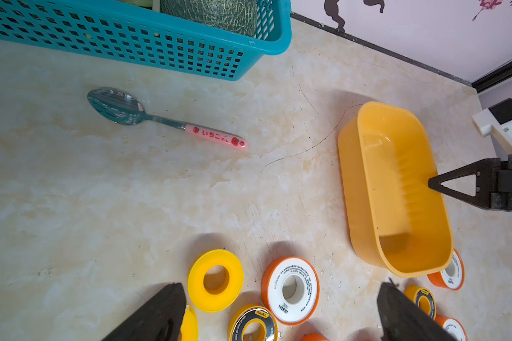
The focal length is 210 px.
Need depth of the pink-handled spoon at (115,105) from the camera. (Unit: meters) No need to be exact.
It's 0.22 m away.
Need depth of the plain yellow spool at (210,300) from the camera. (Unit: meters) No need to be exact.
It's 0.21 m away.
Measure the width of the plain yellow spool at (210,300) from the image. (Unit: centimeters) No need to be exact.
My estimate is 6 cm.
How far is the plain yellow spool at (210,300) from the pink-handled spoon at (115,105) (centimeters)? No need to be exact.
They're about 22 cm apart.
